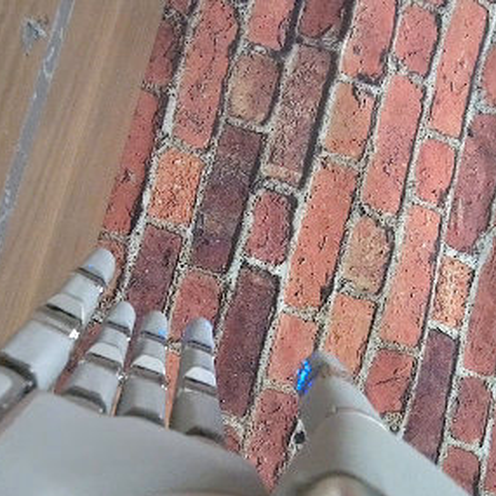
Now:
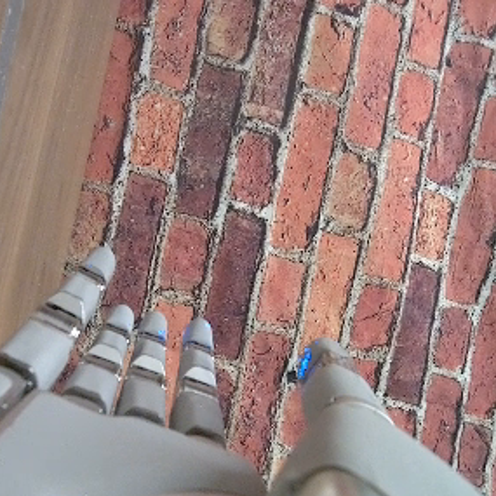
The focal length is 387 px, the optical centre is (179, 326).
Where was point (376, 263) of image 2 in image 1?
[392, 327]
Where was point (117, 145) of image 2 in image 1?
[136, 197]
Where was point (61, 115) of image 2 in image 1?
[82, 176]
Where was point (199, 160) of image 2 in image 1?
[216, 216]
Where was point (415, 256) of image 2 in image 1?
[432, 322]
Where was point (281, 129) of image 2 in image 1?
[298, 190]
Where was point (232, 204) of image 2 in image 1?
[246, 260]
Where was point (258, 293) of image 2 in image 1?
[269, 350]
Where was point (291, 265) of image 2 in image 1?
[304, 324]
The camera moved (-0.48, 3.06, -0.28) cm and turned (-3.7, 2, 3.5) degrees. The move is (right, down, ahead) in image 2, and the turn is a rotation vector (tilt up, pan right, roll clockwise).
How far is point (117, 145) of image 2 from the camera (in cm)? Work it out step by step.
In image 1: (136, 197)
Lens distortion: small, but non-square pixels can throw off triangulation
Depth by eye ~ 49.7 cm
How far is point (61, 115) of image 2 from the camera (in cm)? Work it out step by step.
In image 1: (82, 176)
Lens distortion: small, but non-square pixels can throw off triangulation
Depth by eye ~ 35.0 cm
